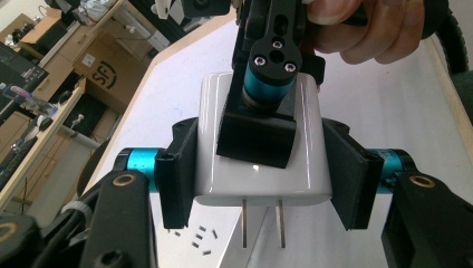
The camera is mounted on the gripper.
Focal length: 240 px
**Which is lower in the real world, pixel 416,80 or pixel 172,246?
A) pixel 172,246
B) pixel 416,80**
B

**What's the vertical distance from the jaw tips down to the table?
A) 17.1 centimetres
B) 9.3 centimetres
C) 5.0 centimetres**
B

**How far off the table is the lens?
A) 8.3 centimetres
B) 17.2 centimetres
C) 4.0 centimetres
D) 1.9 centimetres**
B

